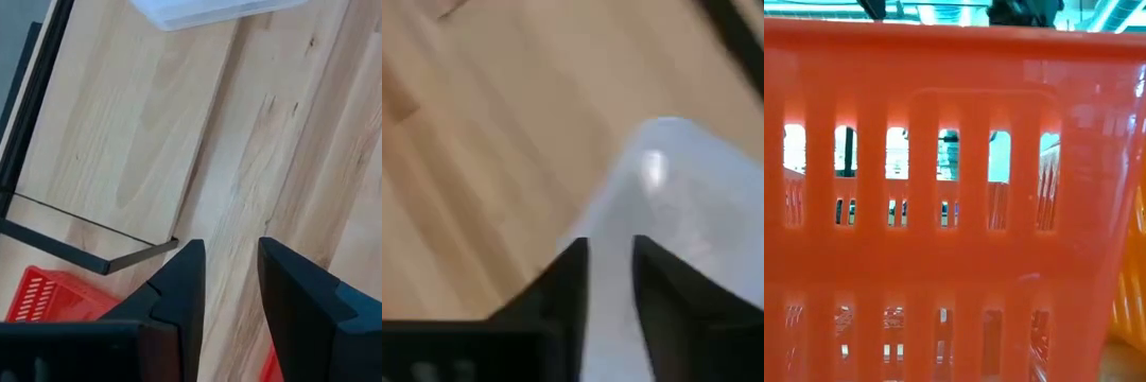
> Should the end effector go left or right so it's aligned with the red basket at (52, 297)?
left
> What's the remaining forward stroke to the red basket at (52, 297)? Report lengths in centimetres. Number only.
25.8
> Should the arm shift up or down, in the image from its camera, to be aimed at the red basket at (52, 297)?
down
